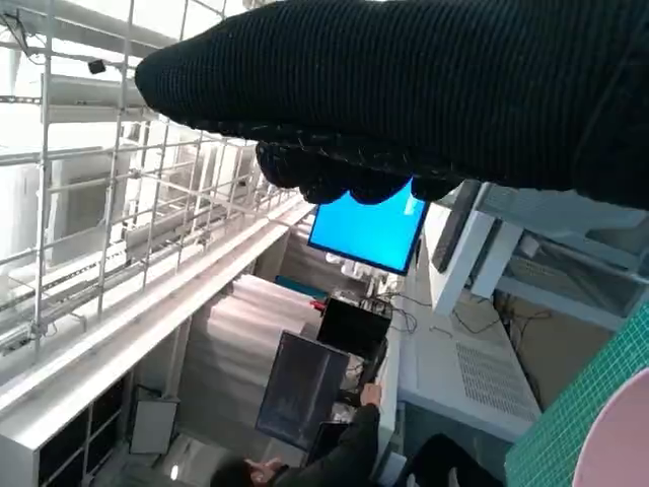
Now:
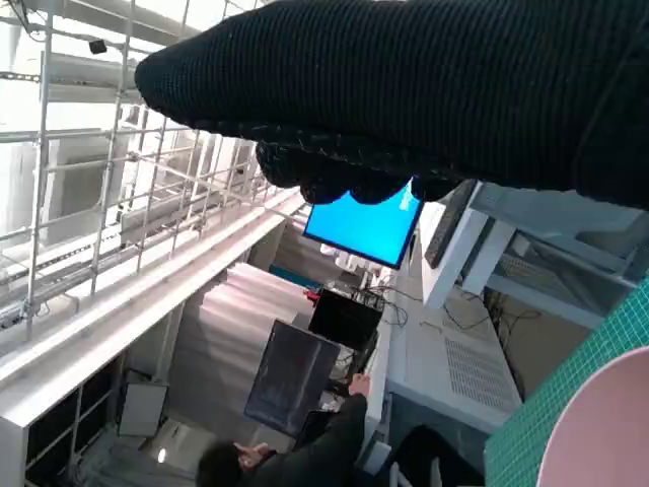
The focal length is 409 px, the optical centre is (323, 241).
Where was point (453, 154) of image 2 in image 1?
on the gripper
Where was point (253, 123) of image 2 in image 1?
on the gripper
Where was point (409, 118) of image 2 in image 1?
on the gripper
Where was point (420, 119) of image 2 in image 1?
on the gripper
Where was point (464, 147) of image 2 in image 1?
on the gripper
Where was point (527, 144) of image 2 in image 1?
on the gripper
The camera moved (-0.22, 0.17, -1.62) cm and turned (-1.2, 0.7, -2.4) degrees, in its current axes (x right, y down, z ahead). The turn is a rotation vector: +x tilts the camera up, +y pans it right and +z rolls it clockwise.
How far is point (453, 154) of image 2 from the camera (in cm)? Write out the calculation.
Match in image 1: it moves with the camera, so can't triangulate
Depth by eye ≈ 6.3 cm
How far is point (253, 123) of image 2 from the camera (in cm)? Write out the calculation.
Match in image 1: it moves with the camera, so can't triangulate
Depth by eye ≈ 7.3 cm
